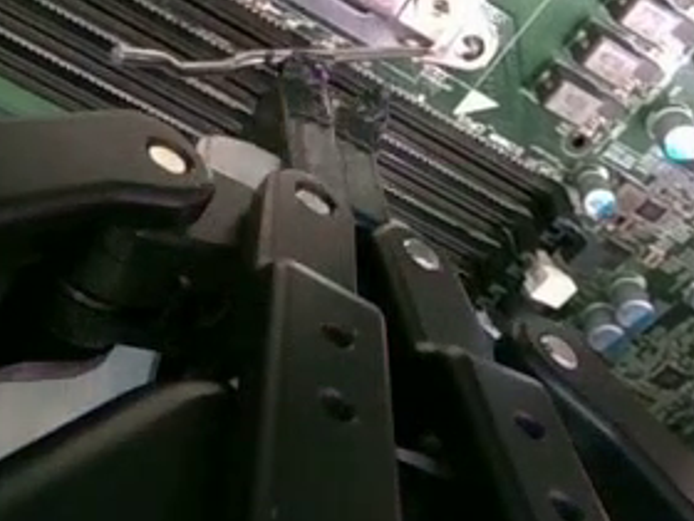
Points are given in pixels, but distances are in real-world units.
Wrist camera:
How far are the spot at (581, 167) and the spot at (189, 353) from each other? Use a full sentence.
Answer:
Between the spot at (581, 167) and the spot at (189, 353), the distance is 0.124 meters.
What is the depth value of the spot at (335, 323)? Use a full sentence.
Answer:
The camera is separated from the spot at (335, 323) by 0.095 meters.
Please identify which of the spot at (246, 418) and the spot at (603, 147) is nearest the camera. Use a full sentence.
Answer:
Depth-wise, of the spot at (246, 418) and the spot at (603, 147), the nearer is the spot at (246, 418).
